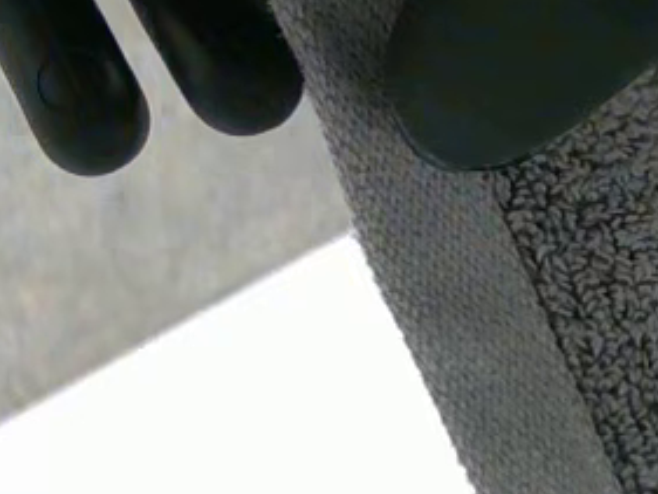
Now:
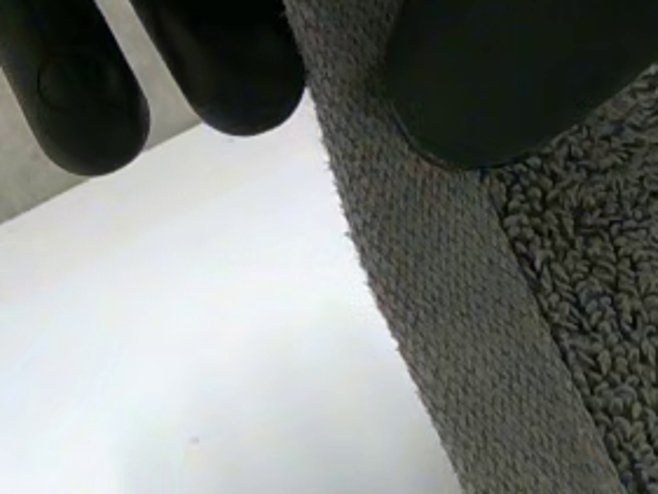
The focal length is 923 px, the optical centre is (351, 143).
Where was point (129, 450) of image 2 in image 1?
out of view
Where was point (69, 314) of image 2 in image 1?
out of view
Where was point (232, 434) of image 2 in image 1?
out of view
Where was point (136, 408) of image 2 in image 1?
out of view
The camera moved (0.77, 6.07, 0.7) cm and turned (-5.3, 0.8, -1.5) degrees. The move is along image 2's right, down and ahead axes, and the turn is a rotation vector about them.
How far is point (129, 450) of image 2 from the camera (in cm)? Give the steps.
Same point in image 1: out of view, so can't triangulate
Depth: about 32.5 cm
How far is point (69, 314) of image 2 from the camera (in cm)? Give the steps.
Same point in image 1: out of view, so can't triangulate
Depth: about 45.2 cm
